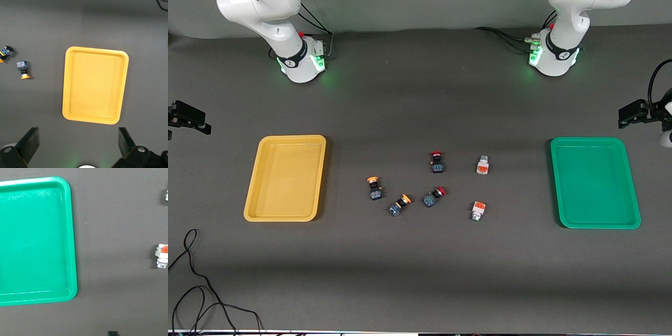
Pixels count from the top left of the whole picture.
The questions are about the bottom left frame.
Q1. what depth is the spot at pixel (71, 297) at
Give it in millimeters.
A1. 573

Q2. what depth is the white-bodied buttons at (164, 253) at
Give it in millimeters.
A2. 573

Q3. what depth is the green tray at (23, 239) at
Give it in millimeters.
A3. 550

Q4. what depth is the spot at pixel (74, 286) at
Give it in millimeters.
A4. 567

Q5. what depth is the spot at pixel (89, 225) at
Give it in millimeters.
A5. 563

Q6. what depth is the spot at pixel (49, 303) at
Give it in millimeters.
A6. 602

